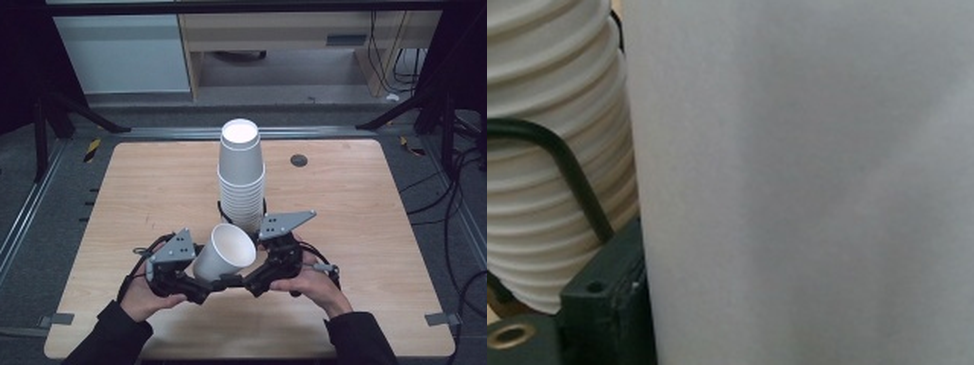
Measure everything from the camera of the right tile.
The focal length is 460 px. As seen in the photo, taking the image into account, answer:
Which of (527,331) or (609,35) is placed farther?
(609,35)

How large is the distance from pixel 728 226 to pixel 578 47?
121mm

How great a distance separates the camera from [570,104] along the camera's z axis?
0.161 m

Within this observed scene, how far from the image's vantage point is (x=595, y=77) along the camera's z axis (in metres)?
0.164

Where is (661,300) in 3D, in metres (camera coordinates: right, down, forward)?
(-0.010, 0.017, 0.067)

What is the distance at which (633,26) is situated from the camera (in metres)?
0.055

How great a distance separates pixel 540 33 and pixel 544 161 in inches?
1.72

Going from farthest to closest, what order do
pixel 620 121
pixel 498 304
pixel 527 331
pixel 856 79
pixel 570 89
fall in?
pixel 498 304 → pixel 620 121 → pixel 570 89 → pixel 527 331 → pixel 856 79

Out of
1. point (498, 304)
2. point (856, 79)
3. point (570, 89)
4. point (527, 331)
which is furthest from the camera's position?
point (498, 304)

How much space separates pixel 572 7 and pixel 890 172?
133 mm

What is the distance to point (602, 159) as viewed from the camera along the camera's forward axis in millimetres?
182

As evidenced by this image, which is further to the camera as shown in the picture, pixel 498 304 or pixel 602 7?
pixel 498 304

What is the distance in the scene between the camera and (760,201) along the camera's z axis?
0.049 meters

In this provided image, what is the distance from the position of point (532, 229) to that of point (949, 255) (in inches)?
6.67

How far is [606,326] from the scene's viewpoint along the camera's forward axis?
0.226 feet

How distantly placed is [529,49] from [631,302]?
101 mm

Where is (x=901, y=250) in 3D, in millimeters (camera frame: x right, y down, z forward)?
(18, 7, 47)

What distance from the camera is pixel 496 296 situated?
0.236 meters

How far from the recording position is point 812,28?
0.041 metres

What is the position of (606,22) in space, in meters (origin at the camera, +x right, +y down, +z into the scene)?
(-0.042, -0.055, 0.167)

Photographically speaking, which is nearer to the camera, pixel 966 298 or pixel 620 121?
pixel 966 298

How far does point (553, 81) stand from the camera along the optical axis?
0.153 m
